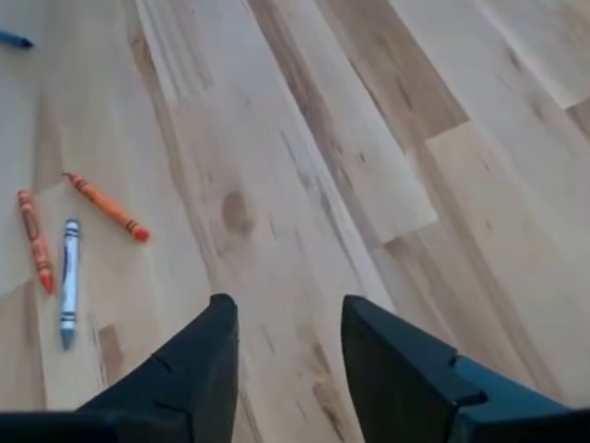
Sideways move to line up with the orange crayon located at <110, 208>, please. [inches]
left 4.4

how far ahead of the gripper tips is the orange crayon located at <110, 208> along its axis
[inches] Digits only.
8.5

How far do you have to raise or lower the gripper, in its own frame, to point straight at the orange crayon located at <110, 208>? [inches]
down 1.6

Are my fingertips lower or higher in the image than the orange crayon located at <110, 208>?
lower

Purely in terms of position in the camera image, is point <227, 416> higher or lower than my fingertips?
lower

